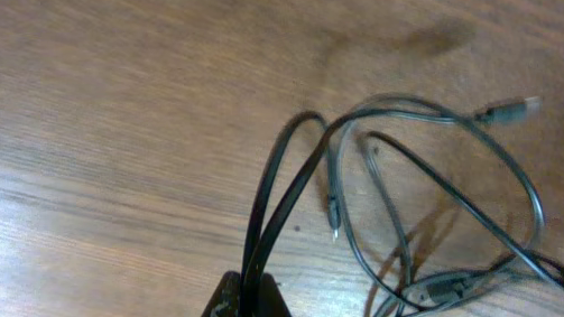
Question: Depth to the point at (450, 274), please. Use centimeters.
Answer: 23.7 cm

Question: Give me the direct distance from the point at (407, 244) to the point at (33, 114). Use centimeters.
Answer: 22.5 cm

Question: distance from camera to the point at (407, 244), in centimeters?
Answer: 22.8 cm

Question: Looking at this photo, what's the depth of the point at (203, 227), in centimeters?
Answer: 20.8 cm

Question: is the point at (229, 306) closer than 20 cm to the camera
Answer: yes

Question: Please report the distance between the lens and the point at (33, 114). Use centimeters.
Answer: 18.0 cm

